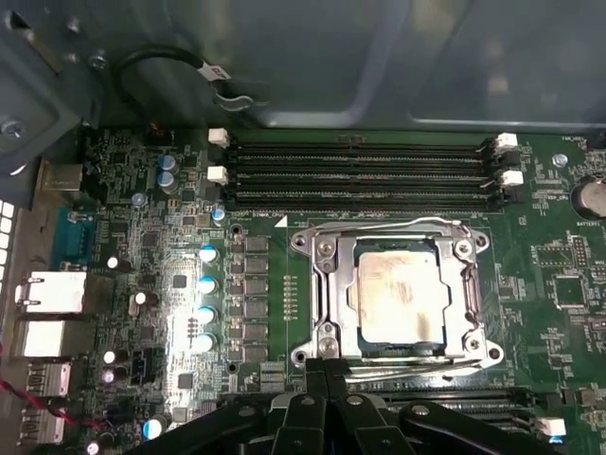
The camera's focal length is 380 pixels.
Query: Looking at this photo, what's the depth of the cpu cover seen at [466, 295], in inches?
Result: 7.2in.
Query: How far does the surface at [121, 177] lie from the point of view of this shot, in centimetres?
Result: 19.4cm.
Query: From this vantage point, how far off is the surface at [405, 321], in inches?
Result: 6.9in.
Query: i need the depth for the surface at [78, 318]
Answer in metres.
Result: 0.159m.
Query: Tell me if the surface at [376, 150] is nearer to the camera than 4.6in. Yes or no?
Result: No.
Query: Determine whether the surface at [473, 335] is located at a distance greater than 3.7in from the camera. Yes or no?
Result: Yes.
